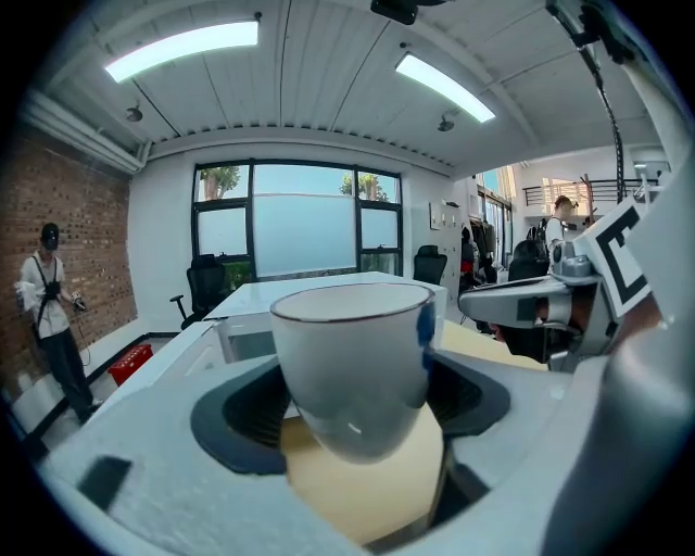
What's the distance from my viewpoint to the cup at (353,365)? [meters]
I'd say 0.064 meters.
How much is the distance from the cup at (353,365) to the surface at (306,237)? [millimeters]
Just about 2569 millimeters.
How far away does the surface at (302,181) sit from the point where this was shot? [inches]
It's 90.8 inches away.
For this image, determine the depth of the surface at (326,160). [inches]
It's roughly 91.1 inches from the lens.
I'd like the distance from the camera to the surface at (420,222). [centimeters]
Roughly 247.3 centimeters from the viewpoint.
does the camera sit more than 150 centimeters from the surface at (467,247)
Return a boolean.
True
